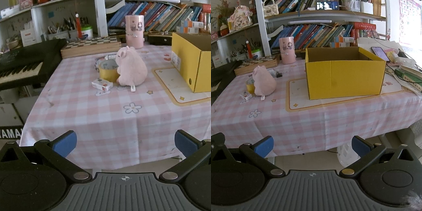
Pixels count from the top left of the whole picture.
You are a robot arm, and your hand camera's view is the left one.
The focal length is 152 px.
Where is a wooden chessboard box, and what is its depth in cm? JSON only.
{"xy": [91, 47], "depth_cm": 65.1}
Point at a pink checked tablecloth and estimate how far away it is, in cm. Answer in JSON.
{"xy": [105, 108], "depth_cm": 34.4}
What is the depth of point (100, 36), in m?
0.767
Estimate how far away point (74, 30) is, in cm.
86.7
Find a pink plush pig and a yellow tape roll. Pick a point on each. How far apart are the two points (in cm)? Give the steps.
Pink plush pig: pixel (131, 68), depth ~ 38.8 cm
Yellow tape roll: pixel (108, 73), depth ~ 42.7 cm
Difference across the image ~ 6.6 cm
Depth difference = 42.7 - 38.8 = 3.9 cm
Straight-line distance = sqrt(difference across the image**2 + depth difference**2) = sqrt(6.6**2 + 3.9**2) = 7.7 cm
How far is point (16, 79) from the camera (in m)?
0.516
